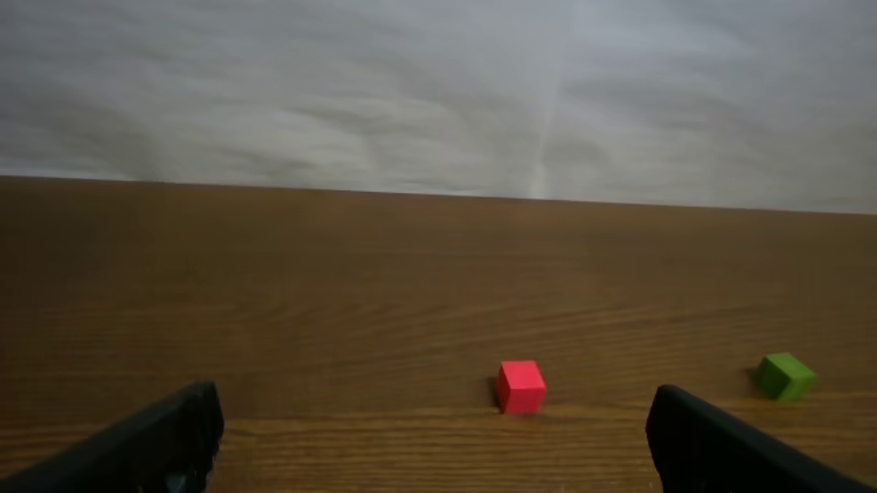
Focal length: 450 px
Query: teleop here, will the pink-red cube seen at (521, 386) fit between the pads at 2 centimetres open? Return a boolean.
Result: False
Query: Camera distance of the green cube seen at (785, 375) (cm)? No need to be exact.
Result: 35 centimetres
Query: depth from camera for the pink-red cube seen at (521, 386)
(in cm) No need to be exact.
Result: 31 centimetres
